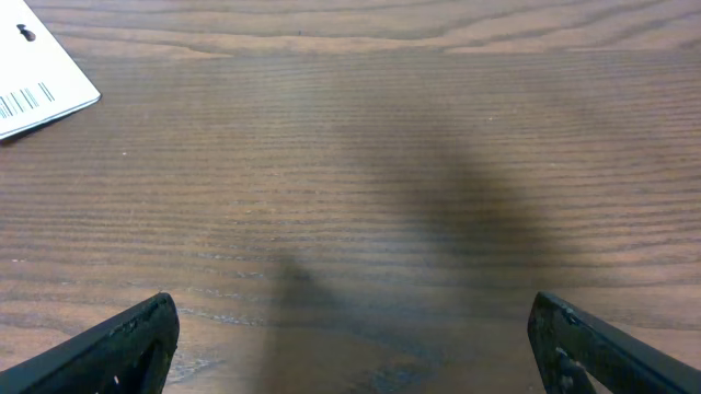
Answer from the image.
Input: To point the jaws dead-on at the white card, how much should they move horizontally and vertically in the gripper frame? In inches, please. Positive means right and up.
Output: [-7.4, +1.6]
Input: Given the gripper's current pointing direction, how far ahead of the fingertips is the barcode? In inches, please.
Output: 5.7
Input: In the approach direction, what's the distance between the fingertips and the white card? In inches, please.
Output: 6.0
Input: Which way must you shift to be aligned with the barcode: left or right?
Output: left
